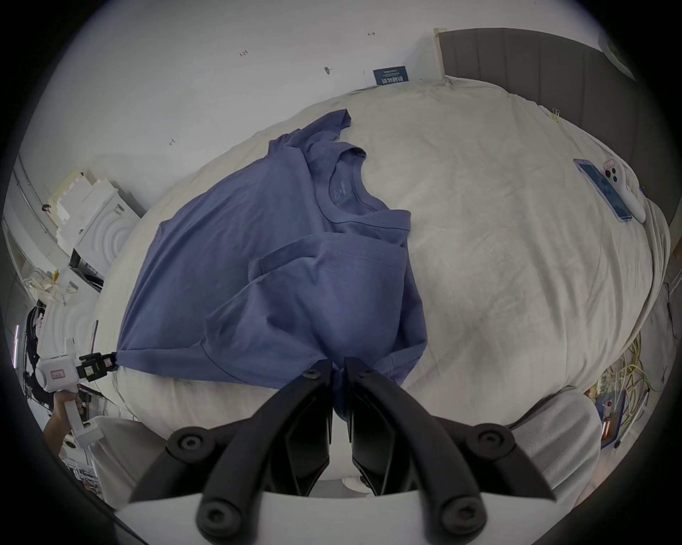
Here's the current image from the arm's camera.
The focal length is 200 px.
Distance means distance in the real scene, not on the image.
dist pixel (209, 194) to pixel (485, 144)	23.7 inches
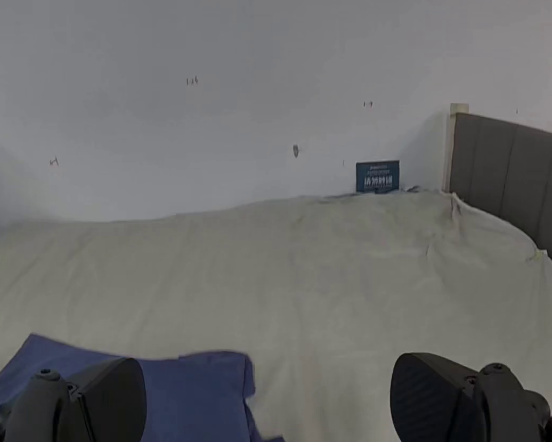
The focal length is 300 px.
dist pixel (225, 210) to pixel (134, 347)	25.3 inches
